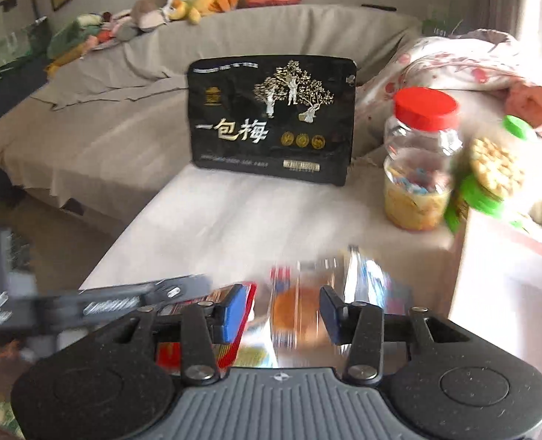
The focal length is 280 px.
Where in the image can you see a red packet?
(241, 324)

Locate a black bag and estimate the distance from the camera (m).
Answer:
(270, 120), 0.340 m

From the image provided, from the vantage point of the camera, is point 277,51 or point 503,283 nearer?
point 503,283

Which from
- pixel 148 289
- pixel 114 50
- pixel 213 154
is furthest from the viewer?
pixel 114 50

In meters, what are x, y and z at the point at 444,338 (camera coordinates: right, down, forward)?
(0.055, 0.038, 0.070)

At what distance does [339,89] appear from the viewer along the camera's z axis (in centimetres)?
29.3

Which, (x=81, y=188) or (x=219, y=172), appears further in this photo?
(x=81, y=188)

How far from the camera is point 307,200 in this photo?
0.341m

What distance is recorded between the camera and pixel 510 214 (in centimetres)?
21.0

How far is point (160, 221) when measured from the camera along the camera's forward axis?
35.1 cm

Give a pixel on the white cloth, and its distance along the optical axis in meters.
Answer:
(222, 220), 0.337 meters

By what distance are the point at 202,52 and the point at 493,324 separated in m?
1.174

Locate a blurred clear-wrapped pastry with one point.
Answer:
[296, 309]

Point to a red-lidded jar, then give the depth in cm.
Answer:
(420, 157), 24.3 cm

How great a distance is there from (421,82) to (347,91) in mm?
117

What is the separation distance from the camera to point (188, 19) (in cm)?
85.9

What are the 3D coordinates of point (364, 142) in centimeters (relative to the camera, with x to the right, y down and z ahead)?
(14.1, -11.9, 39.2)

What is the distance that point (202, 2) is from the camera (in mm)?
805

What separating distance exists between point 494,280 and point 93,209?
1.031 metres

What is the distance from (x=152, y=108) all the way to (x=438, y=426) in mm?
992

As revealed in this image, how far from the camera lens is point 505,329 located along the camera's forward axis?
7.11 inches

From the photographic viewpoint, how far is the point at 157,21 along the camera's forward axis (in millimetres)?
893
